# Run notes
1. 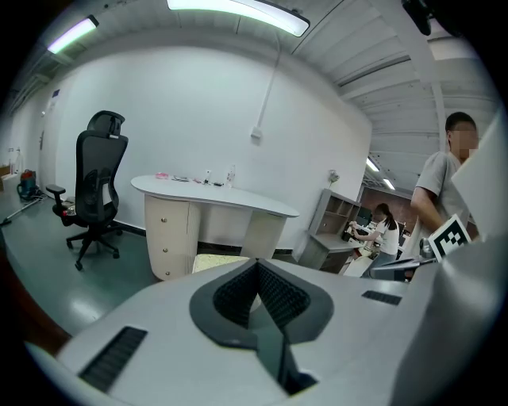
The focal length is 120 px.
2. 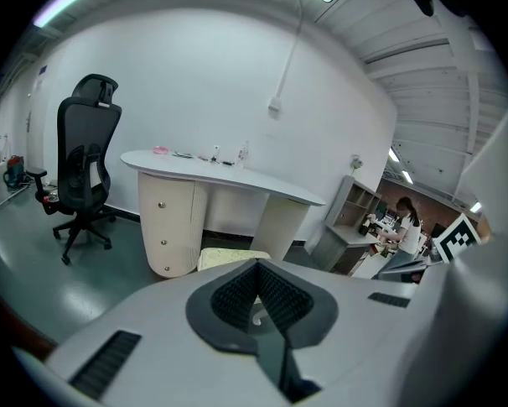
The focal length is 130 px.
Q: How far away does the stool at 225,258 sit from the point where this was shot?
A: Close to 55.2 cm.
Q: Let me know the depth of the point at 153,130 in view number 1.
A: Around 79.8 cm.
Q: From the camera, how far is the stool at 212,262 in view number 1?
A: Depth: 61.4 cm.
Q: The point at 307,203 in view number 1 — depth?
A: I'd estimate 149.4 cm.
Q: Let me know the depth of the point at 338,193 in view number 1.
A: Maybe 164.4 cm.
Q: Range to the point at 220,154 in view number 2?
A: Approximately 93.1 cm.
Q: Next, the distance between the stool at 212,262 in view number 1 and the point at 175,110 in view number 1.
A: 129.1 cm
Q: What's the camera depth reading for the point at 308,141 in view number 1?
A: Estimated at 127.2 cm.
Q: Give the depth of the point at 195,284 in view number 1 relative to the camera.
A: That's 6.4 cm.
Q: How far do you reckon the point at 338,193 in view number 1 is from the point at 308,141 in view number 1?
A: My estimate is 96.0 cm.
